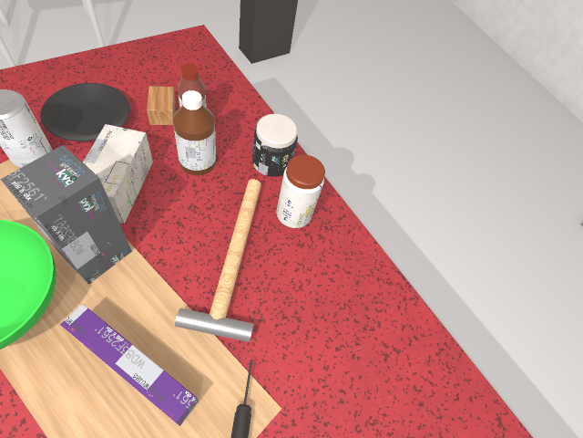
The distance from the camera to the block near [160, 105] is 75.1 centimetres.
In this photo, of the point at [138, 140] and the box near [131, 364], the more distant one is the point at [138, 140].
The depth of the point at [70, 91] is 76.5 centimetres.
Of the jar near [274, 144] and the point at [468, 328], the one farther from the camera is the point at [468, 328].
